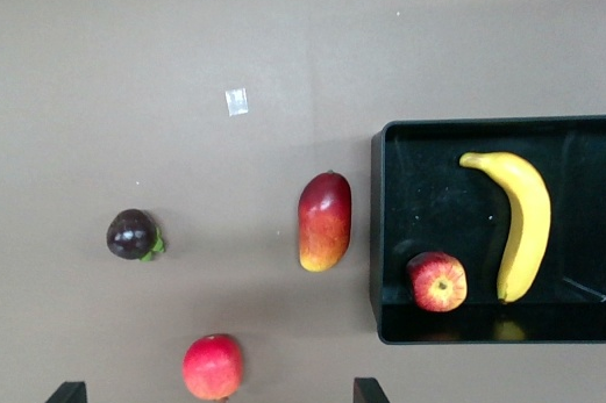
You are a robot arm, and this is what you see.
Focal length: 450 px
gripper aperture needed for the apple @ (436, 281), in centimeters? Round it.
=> Maybe 6 centimeters.
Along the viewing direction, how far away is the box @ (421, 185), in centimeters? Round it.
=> It's 56 centimeters away.
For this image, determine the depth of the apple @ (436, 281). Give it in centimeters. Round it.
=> 51 centimeters or so.
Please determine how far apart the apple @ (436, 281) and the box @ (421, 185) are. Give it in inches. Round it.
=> Looks like 5 inches.
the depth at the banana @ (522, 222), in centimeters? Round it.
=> Depth: 52 centimeters.
